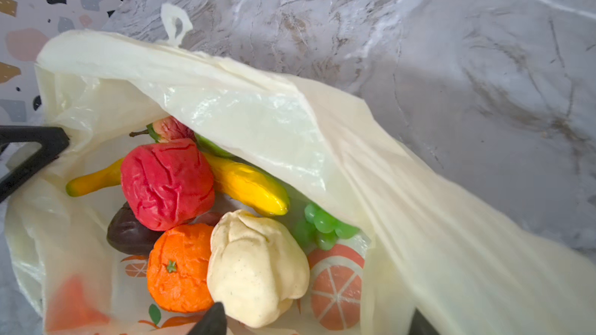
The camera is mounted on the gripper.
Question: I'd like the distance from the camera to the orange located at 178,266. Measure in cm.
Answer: 19.7 centimetres

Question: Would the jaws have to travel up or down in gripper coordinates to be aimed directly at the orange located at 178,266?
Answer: down

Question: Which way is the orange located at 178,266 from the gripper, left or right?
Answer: left

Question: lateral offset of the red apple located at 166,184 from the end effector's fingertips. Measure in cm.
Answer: left: 11.0 centimetres

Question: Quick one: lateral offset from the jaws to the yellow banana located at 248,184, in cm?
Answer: left: 5.5 centimetres

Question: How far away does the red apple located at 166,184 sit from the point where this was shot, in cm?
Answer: 18.9 centimetres

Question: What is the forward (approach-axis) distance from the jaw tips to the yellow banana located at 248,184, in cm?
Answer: 12.3 centimetres

